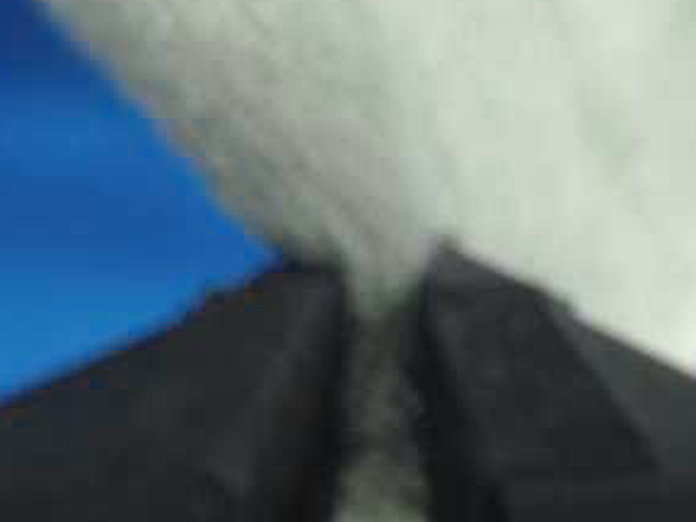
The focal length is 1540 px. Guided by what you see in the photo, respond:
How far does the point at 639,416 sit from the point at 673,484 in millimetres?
13

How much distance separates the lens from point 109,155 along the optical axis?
28.4cm

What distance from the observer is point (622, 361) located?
12.3 centimetres

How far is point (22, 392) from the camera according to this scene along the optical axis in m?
0.115

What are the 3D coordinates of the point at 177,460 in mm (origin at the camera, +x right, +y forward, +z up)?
(-11, 100, -13)

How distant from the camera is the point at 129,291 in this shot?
28.8cm

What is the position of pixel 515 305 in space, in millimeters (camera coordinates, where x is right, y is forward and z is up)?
(16, 143, -4)

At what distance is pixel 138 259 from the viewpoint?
0.287 m

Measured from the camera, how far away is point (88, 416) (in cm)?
10.8

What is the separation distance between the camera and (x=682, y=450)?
10.1 centimetres

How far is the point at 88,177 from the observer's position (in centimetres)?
28.3

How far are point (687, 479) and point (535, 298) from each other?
0.178 feet

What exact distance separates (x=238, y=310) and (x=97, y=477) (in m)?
0.042

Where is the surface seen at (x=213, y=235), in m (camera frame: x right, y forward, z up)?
(-0.025, 0.289, 0.005)

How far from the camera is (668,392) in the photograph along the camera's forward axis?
11.3 centimetres
